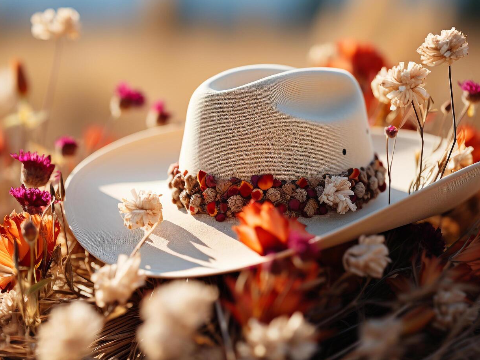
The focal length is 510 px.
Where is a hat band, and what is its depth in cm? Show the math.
Location: (277, 191)
Endpoints: (172, 193), (385, 187)
Apparent size = sqrt((385 - 172)^2 + (193 - 187)^2) = 213 px
Physical size: about 17.9 cm
Distance = focal length * physical size / apparent size = 510 * 17.9 / 213 = 42.9 cm
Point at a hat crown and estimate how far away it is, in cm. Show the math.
Location: (276, 123)
Endpoints: (185, 128), (366, 119)
Apparent size = sqrt((366 - 185)^2 + (128 - 119)^2) = 181 px
Physical size: about 15.2 cm
Distance = focal length * physical size / apparent size = 510 * 15.2 / 181 = 42.8 cm
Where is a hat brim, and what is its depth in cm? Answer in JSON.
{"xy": [216, 237], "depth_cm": 42.9}
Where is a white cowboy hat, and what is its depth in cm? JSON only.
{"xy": [244, 149], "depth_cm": 42.3}
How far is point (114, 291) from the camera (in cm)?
33.9
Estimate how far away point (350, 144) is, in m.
0.438
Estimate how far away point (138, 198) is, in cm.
41.6
